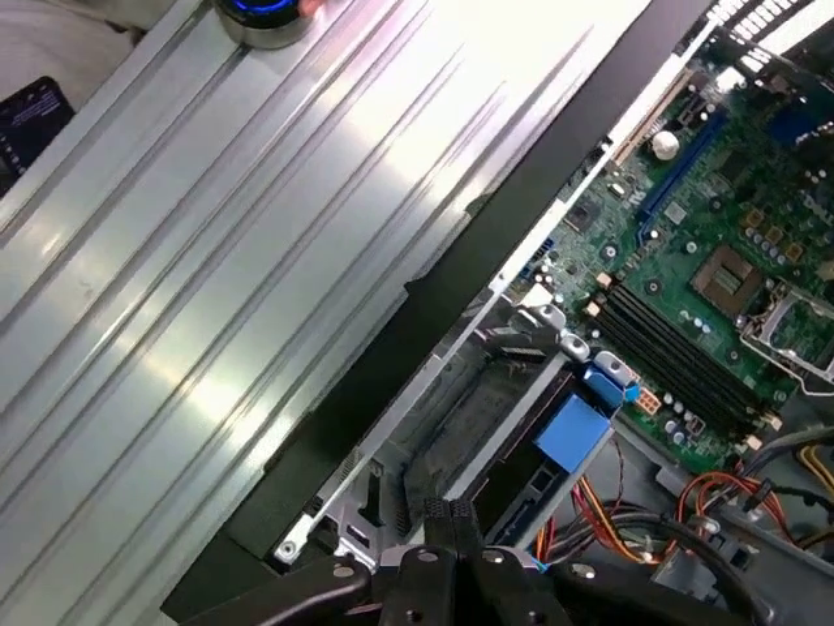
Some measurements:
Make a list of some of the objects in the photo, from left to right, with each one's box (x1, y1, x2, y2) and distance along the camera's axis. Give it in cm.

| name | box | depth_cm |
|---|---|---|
| green motherboard | [523, 93, 834, 472] | 36.1 |
| black RAM slot | [597, 312, 756, 438] | 34.9 |
| black RAM slot | [609, 299, 758, 419] | 35.1 |
| black RAM slot | [611, 286, 761, 413] | 35.1 |

